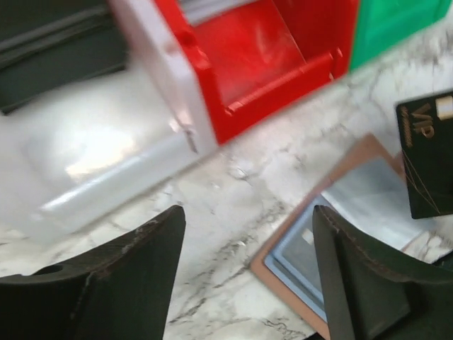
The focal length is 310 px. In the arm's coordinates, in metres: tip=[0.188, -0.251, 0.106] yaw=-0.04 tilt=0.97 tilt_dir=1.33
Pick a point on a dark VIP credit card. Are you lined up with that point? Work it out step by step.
Dark VIP credit card: pixel (448, 122)
Spot straight below the gripper: (218, 205)
Gap right in the image ≈ 0.115 m
Gap up in the image ≈ 0.051 m
Image right, in the arm's axes = (cos(yaw), sin(yaw)) = (cos(-0.04), sin(-0.04)) = (0.999, -0.040)
Image up, in the arm's axes = (-sin(yaw), cos(yaw)) = (0.040, 0.999)
Move = gap right × image right + gap up × image up = 0.115 × (0.999, -0.040) + 0.051 × (0.040, 0.999) = (0.117, 0.046) m
Goal = tip + move = (0.188, -0.251) + (0.117, 0.046) = (0.305, -0.205) m
Length of the move = √(0.117² + 0.046²) = 0.126 m
Lined up (within 0.02 m)? 0.126 ≥ 0.02, so no
